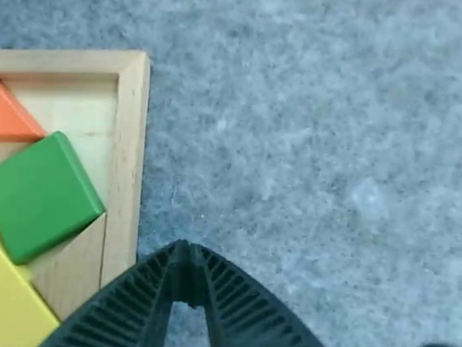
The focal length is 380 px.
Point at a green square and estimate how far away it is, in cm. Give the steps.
Pixel: (40, 196)
Edges: (15, 154), (62, 240)
Size in the image = sqrt((62 - 15)**2 + (240 - 154)**2) = 98 px
Physical size ~ 3.6 cm
Distance = focal length * physical size / size in the image = 380 * 3.6 / 98 = 14.0 cm
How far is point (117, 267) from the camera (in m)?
0.129
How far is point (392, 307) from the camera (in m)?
0.128
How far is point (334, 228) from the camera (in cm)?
13.3
